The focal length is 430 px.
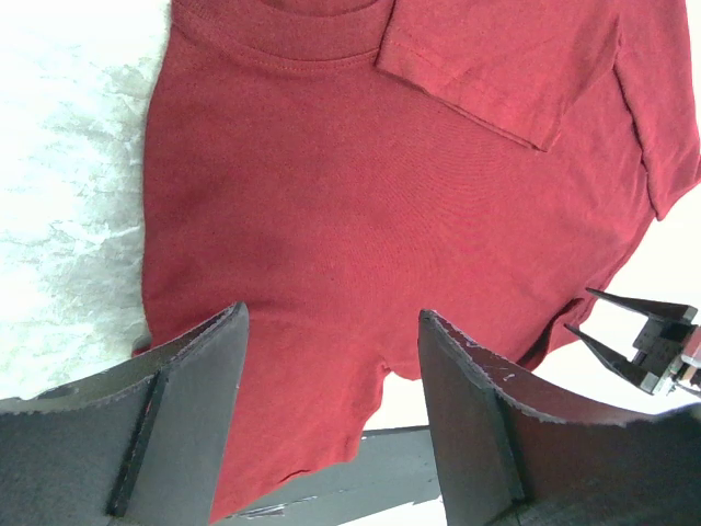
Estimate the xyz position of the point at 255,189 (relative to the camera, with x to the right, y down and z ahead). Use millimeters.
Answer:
(-45, -37, 207)

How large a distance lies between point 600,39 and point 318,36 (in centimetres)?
23.3

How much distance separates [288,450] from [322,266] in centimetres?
15.6

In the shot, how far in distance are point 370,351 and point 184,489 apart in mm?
237

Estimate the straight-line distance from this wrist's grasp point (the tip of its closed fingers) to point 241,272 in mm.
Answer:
90

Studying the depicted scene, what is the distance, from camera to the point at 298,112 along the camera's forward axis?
20.1cm

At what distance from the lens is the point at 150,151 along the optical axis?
6.71 inches

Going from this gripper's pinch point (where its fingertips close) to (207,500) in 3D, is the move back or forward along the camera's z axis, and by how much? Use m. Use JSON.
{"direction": "back", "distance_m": 0.039}

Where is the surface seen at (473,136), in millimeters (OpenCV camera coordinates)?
(82, -85, 280)

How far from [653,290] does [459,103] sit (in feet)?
2.230

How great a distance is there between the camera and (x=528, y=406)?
0.069 m

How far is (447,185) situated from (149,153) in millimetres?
188

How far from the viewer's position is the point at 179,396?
91 mm

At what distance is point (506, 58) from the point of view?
0.261 m

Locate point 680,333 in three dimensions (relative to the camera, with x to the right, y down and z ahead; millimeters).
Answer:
(346, 71, 442)

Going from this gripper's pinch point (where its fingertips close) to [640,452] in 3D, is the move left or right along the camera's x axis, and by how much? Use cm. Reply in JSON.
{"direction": "right", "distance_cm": 3.4}

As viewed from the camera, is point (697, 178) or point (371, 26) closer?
point (371, 26)

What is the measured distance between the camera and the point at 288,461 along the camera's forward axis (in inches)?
12.90

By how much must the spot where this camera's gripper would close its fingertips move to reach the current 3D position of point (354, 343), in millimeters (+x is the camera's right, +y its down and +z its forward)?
(10, 38, 160)

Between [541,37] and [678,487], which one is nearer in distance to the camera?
[678,487]

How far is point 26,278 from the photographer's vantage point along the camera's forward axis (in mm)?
167

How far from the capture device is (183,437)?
0.094 meters

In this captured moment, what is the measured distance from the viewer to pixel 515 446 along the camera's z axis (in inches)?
2.49

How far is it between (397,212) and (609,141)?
0.850 feet

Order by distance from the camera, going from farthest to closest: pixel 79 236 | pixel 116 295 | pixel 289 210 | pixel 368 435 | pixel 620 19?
pixel 368 435 → pixel 620 19 → pixel 289 210 → pixel 116 295 → pixel 79 236

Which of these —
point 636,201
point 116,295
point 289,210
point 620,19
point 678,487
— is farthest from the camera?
point 636,201

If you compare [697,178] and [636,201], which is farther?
[697,178]
